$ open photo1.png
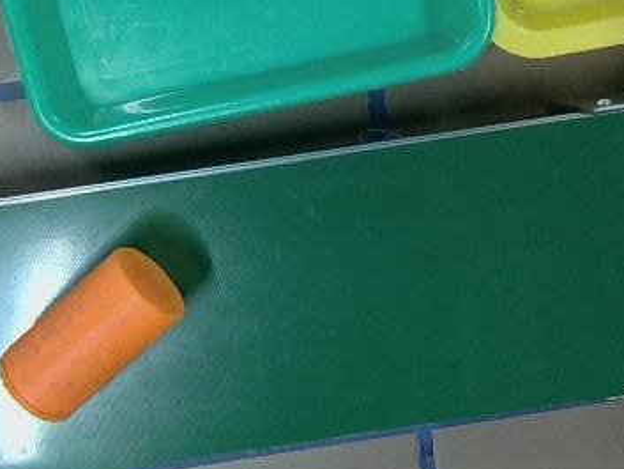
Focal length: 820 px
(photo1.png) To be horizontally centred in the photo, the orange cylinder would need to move right.
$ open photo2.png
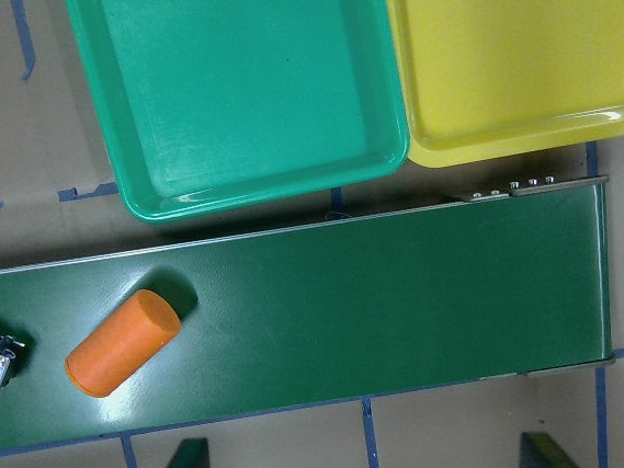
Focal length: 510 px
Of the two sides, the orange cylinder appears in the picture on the left.
